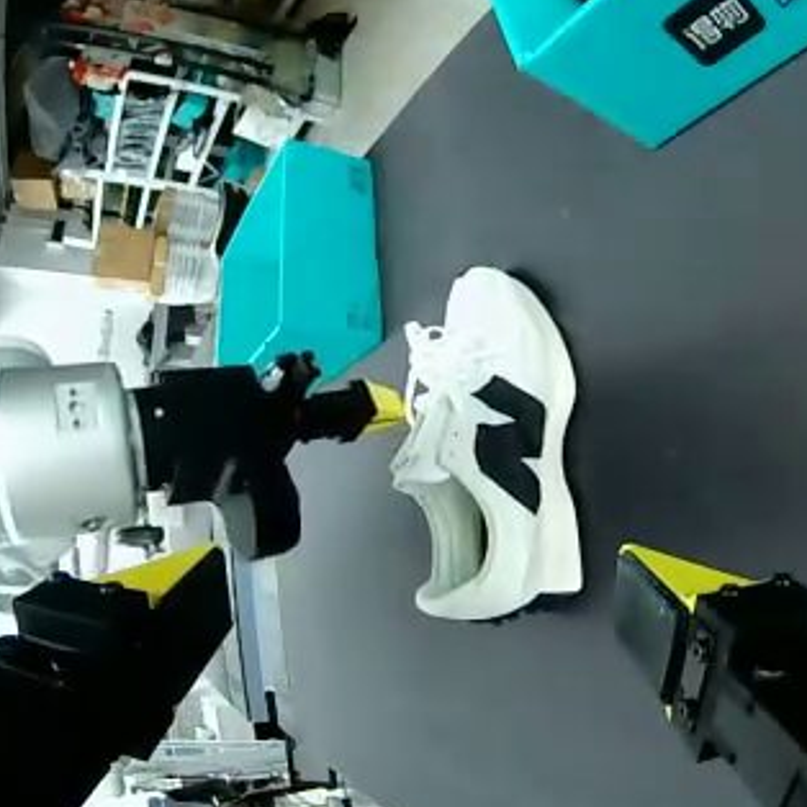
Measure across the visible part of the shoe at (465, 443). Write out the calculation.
True size ≈ 12.6 cm
Edge pixels: (403, 446), (565, 440)
Size in the image = √((565 − 403)² + (446 − 440)²) = 162 px
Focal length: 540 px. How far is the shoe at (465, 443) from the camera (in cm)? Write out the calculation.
Depth = focal length × true size / size in the image = 540 × 12.6 / 162 = 42.0 cm
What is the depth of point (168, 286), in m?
2.750
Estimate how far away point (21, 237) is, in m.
4.047
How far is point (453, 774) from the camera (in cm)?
46.8
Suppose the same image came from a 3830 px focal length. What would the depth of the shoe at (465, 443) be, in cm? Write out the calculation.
Depth = focal length × true size / size in the image = 3830 × 12.6 / 162 = 297.9 cm
